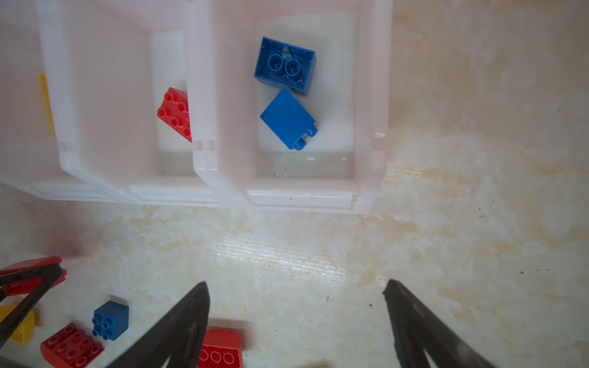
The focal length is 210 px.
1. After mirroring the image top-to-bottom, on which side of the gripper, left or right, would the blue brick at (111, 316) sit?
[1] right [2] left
2
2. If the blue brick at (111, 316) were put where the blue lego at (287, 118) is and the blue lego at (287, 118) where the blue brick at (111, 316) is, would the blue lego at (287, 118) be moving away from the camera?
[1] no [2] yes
2
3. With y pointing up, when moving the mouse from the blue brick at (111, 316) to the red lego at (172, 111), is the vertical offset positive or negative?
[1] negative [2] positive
2
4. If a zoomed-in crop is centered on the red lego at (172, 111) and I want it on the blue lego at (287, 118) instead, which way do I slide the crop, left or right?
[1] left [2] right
2
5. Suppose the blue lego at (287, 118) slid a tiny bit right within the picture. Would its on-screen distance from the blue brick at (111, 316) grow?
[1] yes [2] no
1
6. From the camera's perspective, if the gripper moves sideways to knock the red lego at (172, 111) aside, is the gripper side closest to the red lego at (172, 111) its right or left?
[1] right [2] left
2
